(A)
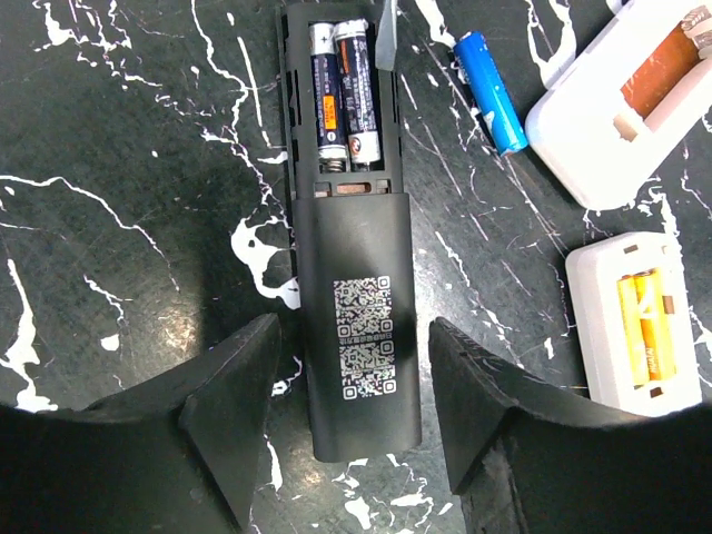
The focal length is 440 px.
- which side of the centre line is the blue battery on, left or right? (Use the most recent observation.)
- Right.
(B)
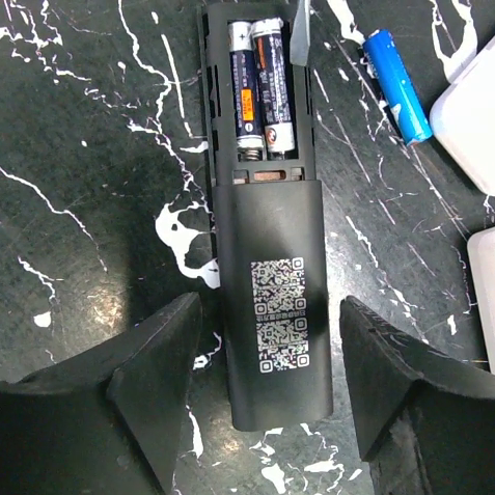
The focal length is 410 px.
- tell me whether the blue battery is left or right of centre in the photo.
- Right.
